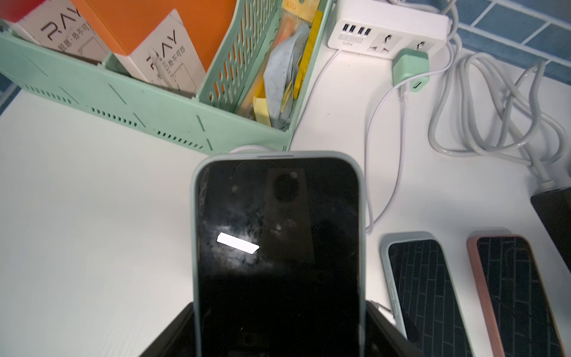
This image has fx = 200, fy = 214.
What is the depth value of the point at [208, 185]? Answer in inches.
Around 3.2 inches.
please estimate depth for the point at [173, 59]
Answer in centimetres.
Around 18.5 centimetres.
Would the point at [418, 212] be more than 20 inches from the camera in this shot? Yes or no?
No.
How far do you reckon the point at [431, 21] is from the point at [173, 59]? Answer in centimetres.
Around 33.0 centimetres.
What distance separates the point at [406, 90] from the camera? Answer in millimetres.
Around 288 millimetres.
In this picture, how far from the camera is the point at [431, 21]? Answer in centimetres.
Around 26.9 centimetres.
